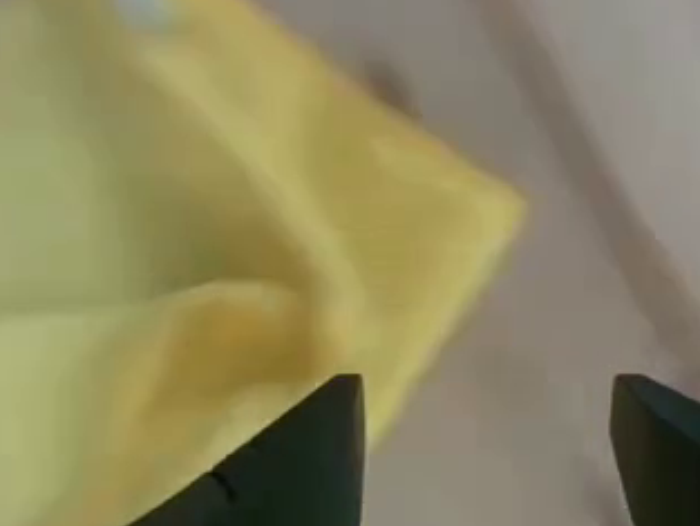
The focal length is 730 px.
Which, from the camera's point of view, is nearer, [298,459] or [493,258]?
[298,459]

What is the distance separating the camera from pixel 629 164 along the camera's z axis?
0.696 ft

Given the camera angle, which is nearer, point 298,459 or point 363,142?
point 298,459

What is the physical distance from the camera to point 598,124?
0.21 metres

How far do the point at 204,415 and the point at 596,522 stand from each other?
0.12 meters

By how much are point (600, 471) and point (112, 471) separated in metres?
0.14

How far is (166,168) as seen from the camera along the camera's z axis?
0.696 ft

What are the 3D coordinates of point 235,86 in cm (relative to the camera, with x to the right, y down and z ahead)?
(-3.1, -4.9, 21.1)

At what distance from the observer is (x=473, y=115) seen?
213mm

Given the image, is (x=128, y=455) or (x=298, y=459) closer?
(x=298, y=459)

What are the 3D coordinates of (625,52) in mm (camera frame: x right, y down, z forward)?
(83, -64, 213)

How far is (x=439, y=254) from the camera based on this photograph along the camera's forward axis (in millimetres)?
204

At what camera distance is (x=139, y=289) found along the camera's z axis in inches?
8.34

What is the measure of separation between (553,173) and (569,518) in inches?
4.07

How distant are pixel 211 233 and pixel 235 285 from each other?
0.02 meters

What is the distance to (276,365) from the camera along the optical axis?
208 mm

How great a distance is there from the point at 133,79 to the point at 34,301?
67mm

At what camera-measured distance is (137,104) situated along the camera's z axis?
21.3 centimetres

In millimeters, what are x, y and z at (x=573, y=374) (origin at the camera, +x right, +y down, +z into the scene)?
(67, 33, 211)

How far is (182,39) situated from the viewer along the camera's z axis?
0.21 meters

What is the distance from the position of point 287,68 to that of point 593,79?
0.09 metres
